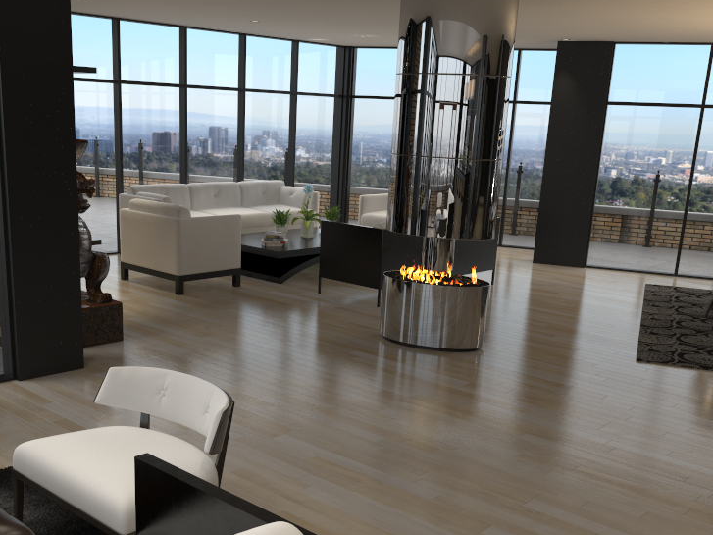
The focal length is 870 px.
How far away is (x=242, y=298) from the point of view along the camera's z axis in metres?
8.46

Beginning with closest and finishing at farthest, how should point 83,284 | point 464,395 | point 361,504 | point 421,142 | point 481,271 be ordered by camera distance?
point 361,504
point 464,395
point 421,142
point 83,284
point 481,271

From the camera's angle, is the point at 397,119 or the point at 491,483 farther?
the point at 397,119

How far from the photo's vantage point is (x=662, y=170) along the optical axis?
1105 cm

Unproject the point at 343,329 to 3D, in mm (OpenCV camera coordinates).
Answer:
(-110, 532, 7441)

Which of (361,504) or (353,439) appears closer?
(361,504)

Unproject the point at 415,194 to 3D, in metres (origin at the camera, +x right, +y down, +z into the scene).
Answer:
(0.45, -0.54, 6.77)

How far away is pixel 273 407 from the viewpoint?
17.4 feet

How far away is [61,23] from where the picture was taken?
5.49 meters

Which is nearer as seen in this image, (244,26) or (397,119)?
(397,119)

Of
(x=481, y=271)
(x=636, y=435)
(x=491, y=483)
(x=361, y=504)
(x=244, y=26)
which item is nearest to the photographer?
(x=361, y=504)

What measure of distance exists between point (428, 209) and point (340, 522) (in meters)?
3.38

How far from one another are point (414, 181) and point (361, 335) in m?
1.37

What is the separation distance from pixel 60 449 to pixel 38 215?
2576 mm

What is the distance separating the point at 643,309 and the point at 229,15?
5.33m

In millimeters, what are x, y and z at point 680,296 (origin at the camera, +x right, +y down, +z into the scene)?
(3509, 335, 9625)

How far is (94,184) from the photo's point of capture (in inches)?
251

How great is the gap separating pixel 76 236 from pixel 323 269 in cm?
346

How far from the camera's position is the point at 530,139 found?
1269 centimetres

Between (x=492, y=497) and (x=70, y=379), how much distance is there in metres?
3.00

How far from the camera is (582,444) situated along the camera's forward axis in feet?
16.3

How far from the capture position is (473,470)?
14.7ft

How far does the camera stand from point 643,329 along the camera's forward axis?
7.96 meters
